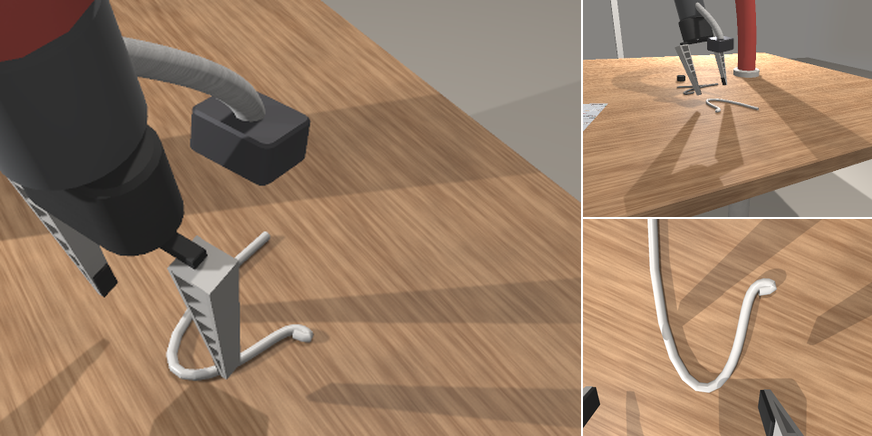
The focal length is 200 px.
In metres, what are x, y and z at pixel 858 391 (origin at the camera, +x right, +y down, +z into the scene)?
(0.078, 0.038, 0.125)

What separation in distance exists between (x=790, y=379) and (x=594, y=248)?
14.8 cm

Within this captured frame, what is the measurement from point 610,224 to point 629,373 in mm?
95

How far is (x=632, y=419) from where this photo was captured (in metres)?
0.124

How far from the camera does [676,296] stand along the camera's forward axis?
119 mm

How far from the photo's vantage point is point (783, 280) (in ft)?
0.393

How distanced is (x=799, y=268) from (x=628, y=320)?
0.363 feet

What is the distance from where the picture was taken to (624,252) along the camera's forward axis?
4.61 inches

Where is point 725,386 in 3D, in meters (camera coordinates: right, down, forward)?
(-0.002, 0.037, 0.124)

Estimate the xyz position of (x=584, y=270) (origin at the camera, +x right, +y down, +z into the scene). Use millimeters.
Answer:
(-92, -37, 117)

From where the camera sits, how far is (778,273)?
12.0 centimetres

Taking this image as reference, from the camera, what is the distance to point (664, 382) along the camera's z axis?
0.123 m

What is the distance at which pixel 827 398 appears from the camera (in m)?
0.125

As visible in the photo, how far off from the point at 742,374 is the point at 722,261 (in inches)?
2.79

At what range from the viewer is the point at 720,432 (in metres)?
0.126

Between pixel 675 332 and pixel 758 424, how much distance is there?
78 mm

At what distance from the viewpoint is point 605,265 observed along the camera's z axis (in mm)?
117
